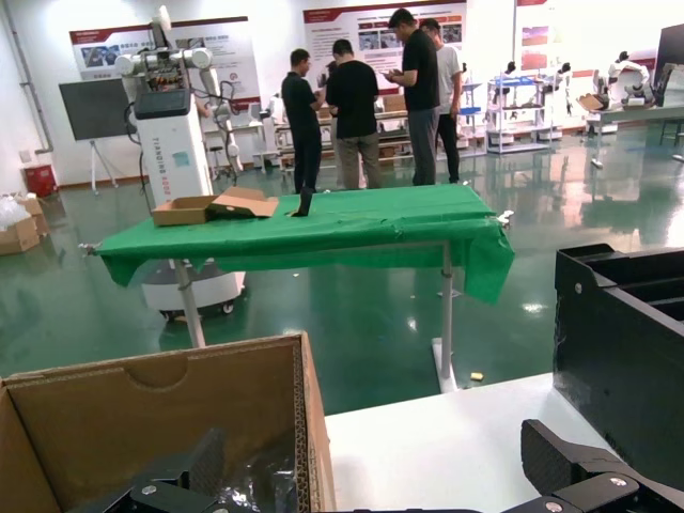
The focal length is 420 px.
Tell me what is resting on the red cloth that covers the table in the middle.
The cloth is green, not red, and an open cardboard box and a small black object are resting on it.
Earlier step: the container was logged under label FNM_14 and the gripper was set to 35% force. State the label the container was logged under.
The container was logged under label FNM_14.
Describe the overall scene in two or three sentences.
This is a bright indoor workspace with a shiny green floor, where a cardboard box and a black container sit on a white surface in the foreground. Beyond them is a table draped in green cloth, with a white robot behind it on the left. Four people stand together in the background, near shelves and posters on the wall.
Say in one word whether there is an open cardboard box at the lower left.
Yes
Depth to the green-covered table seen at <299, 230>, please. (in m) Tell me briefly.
The green-covered table seen at <299, 230> appears at a camera distance of 1.2 m.
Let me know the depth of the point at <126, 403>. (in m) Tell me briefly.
The distance from the camera to the point at <126, 403> is 0.3 m.
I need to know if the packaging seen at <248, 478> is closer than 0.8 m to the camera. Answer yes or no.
yes
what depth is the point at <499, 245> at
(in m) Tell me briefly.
Seen from the camera, the point at <499, 245> lies at a depth of 1.1 m.
